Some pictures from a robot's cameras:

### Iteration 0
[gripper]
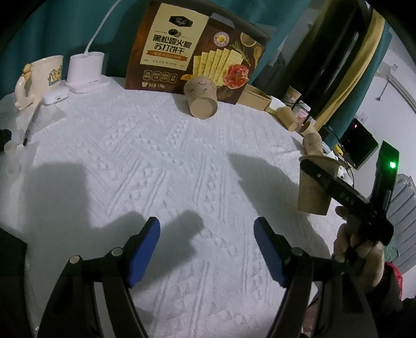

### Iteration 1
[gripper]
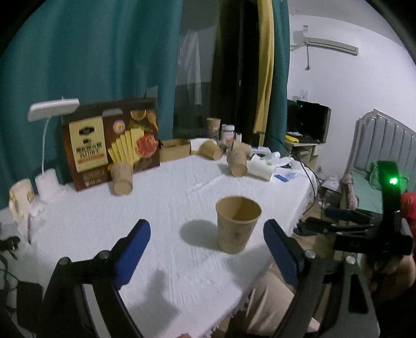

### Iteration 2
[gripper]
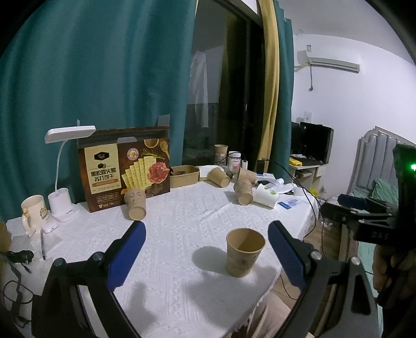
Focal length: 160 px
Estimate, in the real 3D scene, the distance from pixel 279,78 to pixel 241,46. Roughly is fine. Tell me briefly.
Best guess: 47 cm.
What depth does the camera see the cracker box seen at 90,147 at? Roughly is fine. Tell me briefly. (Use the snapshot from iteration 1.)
Maybe 38 cm.
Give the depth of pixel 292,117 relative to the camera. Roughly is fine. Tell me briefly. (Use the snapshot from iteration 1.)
About 155 cm from the camera.
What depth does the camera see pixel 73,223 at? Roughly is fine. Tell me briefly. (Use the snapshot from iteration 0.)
10 cm from the camera.
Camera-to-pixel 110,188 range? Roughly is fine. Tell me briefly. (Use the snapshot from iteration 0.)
It's 14 cm away.
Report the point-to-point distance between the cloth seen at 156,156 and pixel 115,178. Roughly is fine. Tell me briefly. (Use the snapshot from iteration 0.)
It comes to 6 cm.
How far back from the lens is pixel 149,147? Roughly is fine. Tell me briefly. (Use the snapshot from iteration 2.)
52 cm or so.
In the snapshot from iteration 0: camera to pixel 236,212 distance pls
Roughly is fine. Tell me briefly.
Maybe 19 cm.
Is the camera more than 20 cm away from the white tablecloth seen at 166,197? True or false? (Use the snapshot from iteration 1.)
true
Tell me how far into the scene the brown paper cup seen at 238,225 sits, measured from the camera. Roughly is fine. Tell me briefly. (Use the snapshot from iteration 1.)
The camera is 21 cm from the brown paper cup seen at 238,225.
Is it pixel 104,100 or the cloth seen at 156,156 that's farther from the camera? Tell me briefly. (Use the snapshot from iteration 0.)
Pixel 104,100 is further.
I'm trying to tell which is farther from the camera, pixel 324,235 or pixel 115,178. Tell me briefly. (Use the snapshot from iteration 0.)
The farther one is pixel 324,235.
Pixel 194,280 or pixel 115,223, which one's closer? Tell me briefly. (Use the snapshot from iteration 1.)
Pixel 194,280.
